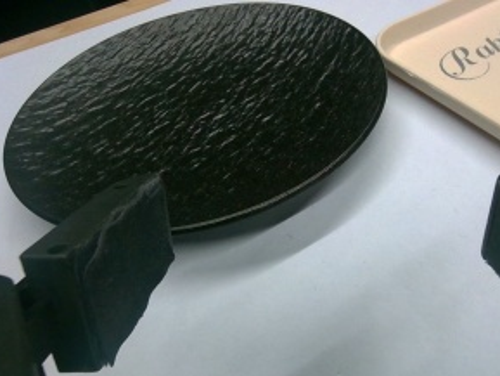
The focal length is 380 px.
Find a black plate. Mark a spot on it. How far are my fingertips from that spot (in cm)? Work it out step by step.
Where the fingertips would meet: at (336, 229), depth: about 11.2 cm
Black plate: at (227, 97), depth: about 21.8 cm
Ahead = object depth - fingertip depth = 21.8 - 11.2 = 10.6 cm
Right of the fingertips: about -5.4 cm
Down from the fingertips: about -7.0 cm
Straight-line distance = sqrt(ahead^2 + right^2 + down^2) = sqrt(10.6^2 + (-5.4)^2 + (-7.0)^2) = 13.8 cm
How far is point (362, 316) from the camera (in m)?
0.134
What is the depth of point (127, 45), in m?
0.258
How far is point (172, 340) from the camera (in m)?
0.134
